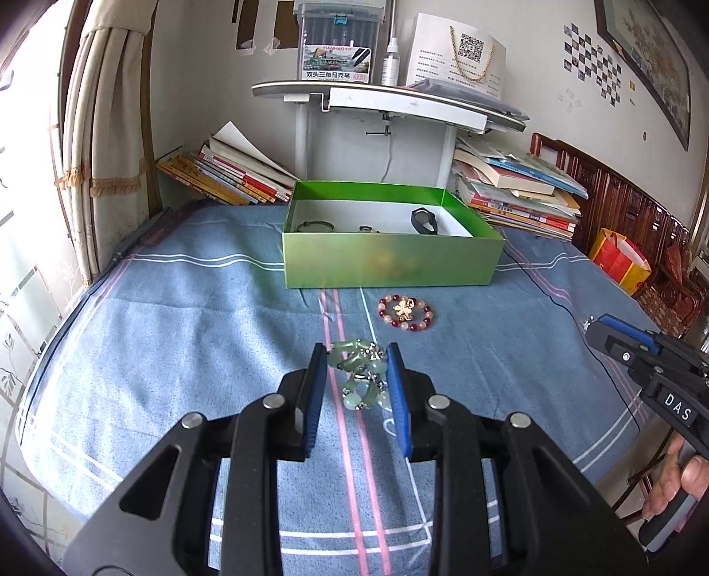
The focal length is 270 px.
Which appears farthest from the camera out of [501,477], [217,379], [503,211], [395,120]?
[395,120]

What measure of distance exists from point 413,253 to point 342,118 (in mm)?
451

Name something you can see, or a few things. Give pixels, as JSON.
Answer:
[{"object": "jade bracelet", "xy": [361, 377]}]

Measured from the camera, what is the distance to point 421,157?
2.104ft

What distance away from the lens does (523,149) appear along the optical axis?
64.2cm

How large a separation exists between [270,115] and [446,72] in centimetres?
40.7

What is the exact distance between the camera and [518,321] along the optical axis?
0.965 feet

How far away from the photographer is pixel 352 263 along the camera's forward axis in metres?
0.30

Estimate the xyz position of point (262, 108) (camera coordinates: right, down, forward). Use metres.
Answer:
(-0.214, -0.404, 0.521)

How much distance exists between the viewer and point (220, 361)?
0.22 metres

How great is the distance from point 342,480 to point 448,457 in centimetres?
13.9

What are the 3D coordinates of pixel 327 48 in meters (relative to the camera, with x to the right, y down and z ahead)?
(-0.047, -0.416, 0.352)

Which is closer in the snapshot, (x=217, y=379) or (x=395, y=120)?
(x=217, y=379)

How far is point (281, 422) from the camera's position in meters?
0.07

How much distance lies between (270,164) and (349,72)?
234mm

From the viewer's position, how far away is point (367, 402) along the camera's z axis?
4.78 inches

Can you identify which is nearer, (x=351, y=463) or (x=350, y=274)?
(x=351, y=463)

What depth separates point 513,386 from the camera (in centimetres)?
21.8
